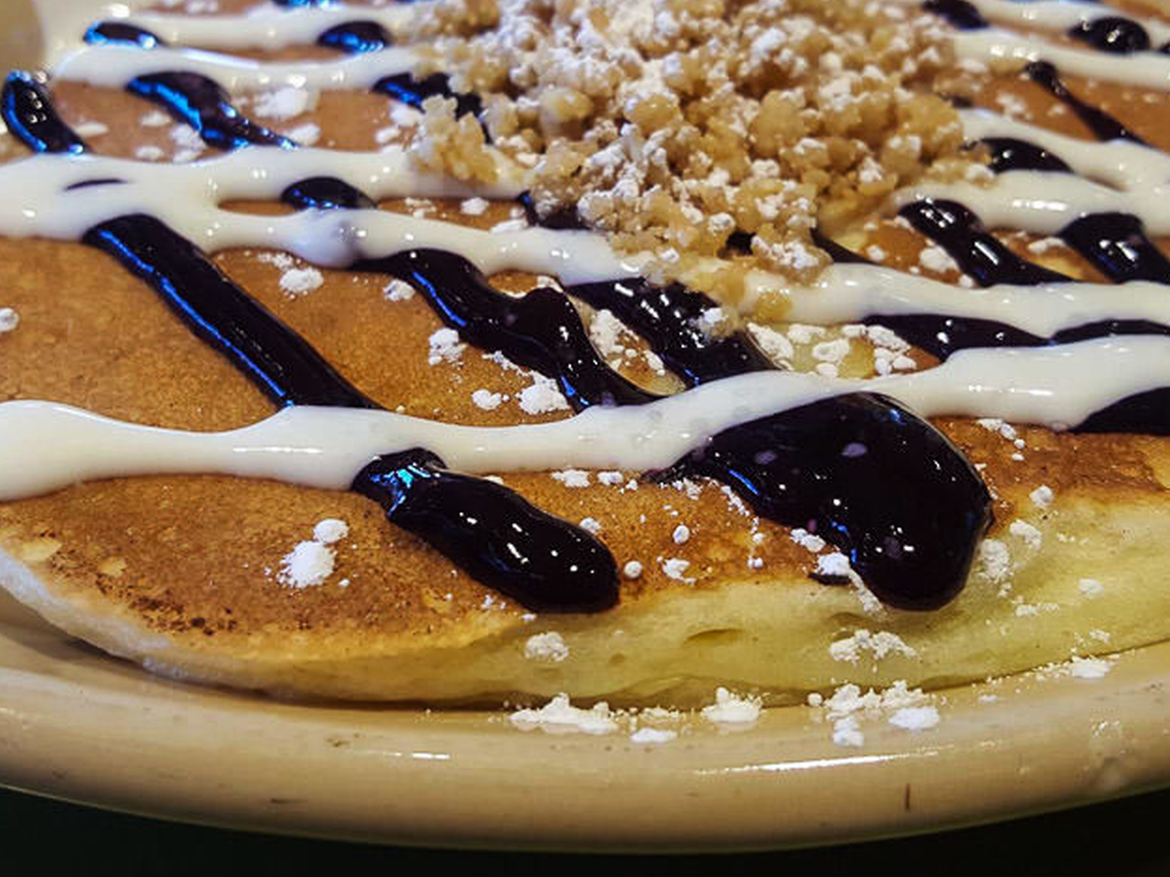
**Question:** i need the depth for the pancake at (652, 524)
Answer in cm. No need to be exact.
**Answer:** 16 cm

